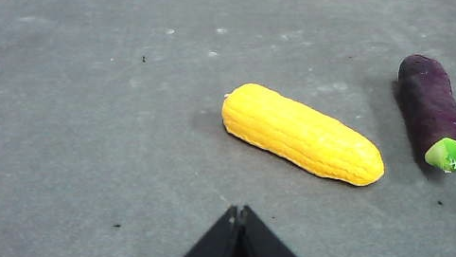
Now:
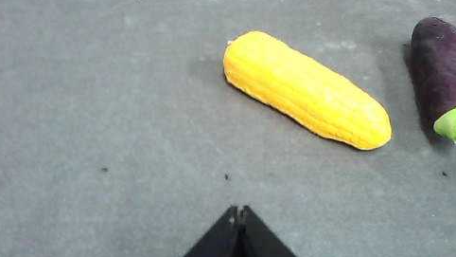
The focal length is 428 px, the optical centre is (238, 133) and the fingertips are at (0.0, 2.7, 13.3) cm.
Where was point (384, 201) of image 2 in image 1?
[383, 234]
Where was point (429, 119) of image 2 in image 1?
[420, 151]
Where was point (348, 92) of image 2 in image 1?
[339, 132]
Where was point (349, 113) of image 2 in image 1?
[342, 152]
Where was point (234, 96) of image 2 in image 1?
[234, 145]
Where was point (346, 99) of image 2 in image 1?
[338, 139]
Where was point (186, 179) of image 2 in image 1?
[194, 228]
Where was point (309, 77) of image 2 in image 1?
[302, 121]
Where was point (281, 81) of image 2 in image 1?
[276, 127]
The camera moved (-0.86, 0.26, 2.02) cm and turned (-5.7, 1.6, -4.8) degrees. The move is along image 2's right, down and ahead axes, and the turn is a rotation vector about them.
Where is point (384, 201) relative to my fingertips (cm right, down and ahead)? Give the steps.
In image 1: (383, 234)
Lens distortion: small
Corrected for the turn = (383, 234) rotated by (5.7, -1.6, 4.8) degrees = (360, 200)
Disparity in x = 360 − 384 = -24 px
Pixels from centre = 360 − 238 = 122 px
Depth = (focal length × move right − pixels from centre × move ahead) ÷ disparity = (428 × (-0.86) − 122 × 2.02) ÷ (-24) = (-368.08 − 246.44) ÷ (-24) = -614.52 ÷ (-24) = 25.6 cm
Right of the camera = (x − centre x) × depth ÷ focal length = (384 − 238) × 25.6 ÷ 428 = 8.7 cm
Down from the camera = (y − centre y) × depth ÷ focal length = (201 − 133) × 25.6 ÷ 428 = 4.1 cm
Offset = (right, down, depth) − fingertips = (8.7, 4.1, 25.6) − (0.0, 2.7, 13.3) = (8.7, 1.4, 12.3) cm
Would the fingertips close on that exact spot? no
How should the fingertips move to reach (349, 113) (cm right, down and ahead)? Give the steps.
In image 1: (342, 152)
Lens distortion: small
Corrected for the turn = (342, 152) rotated by (5.7, -1.6, 4.8) degrees = (329, 118)
Disparity in x = 329 − 349 = -20 px
Pixels from centre = 329 − 238 = 91 px
Depth = (focal length × move right − pixels from centre × move ahead) ÷ disparity = (428 × (-0.86) − 91 × 2.02) ÷ (-20) = (-368.08 − 183.82) ÷ (-20) = -551.9 ÷ (-20) = 27.6 cm
Right of the camera = (x − centre x) × depth ÷ focal length = (349 − 238) × 27.6 ÷ 428 = 7.2 cm
Down from the camera = (y − centre y) × depth ÷ focal length = (113 − 133) × 27.6 ÷ 428 = -1.3 cm
Offset = (right, down, depth) − fingertips = (7.2, -1.3, 27.6) − (0.0, 2.7, 13.3) = (7.2, -4.0, 14.3) cm
Would the fingertips close on that exact spot? no
